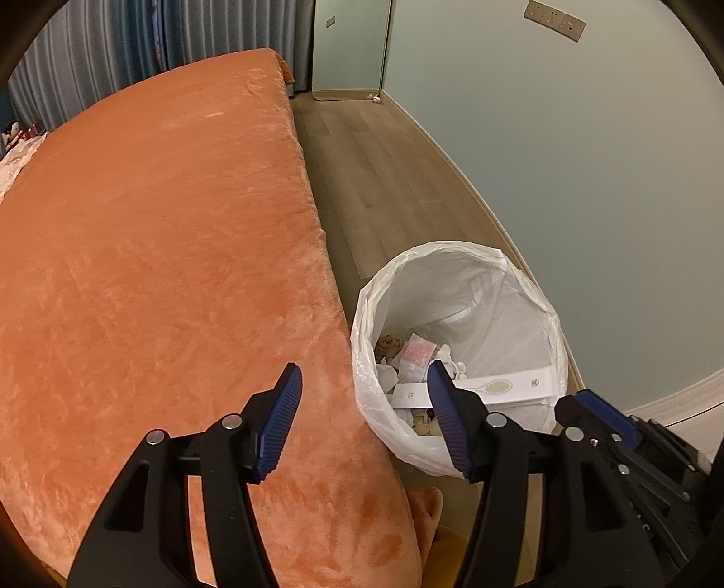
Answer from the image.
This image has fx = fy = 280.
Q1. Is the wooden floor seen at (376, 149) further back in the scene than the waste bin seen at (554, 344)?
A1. Yep.

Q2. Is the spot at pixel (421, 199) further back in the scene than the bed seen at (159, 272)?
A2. Yep.

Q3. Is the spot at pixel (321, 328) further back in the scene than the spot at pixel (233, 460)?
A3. Yep.

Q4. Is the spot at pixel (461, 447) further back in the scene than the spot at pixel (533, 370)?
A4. Nope.

